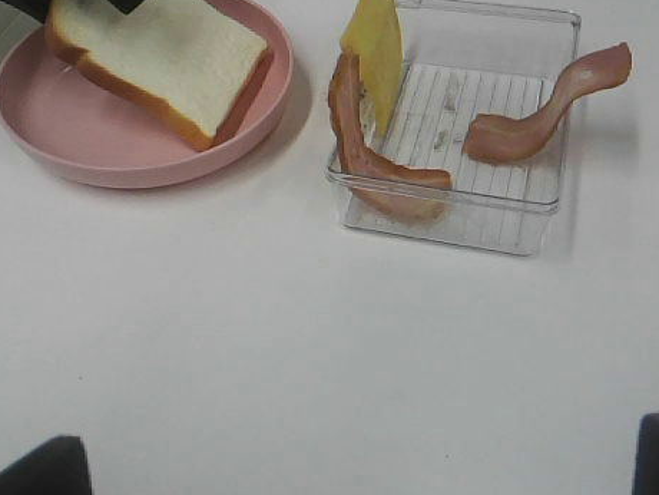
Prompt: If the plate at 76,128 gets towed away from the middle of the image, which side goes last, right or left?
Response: right

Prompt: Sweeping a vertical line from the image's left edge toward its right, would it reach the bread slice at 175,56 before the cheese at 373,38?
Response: yes

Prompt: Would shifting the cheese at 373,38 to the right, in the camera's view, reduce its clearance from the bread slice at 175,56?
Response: no

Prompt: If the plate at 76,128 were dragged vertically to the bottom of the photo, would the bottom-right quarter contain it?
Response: no

